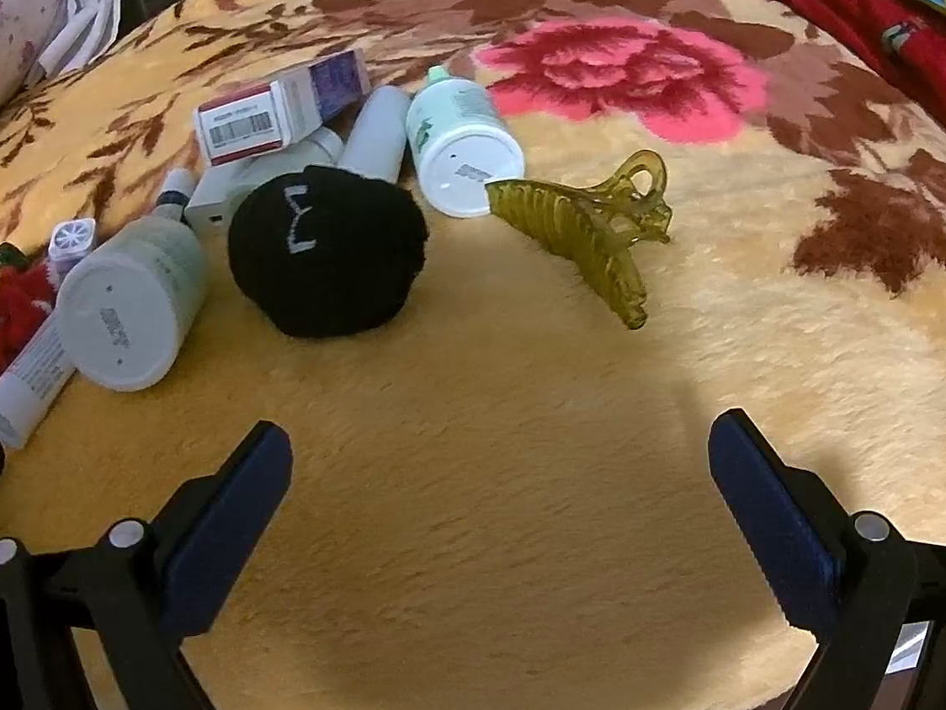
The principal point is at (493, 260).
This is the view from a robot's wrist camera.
**Question:** x, y, z in metres of the black ball relative to the camera (x right, y down, z forward)?
**Answer:** (-0.050, -0.010, 0.142)

**Question:** Where would the white bottle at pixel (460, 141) be in the camera's coordinate system (x right, y down, z forward)? Give x, y, z in metres.
**Answer:** (-0.016, -0.057, 0.210)

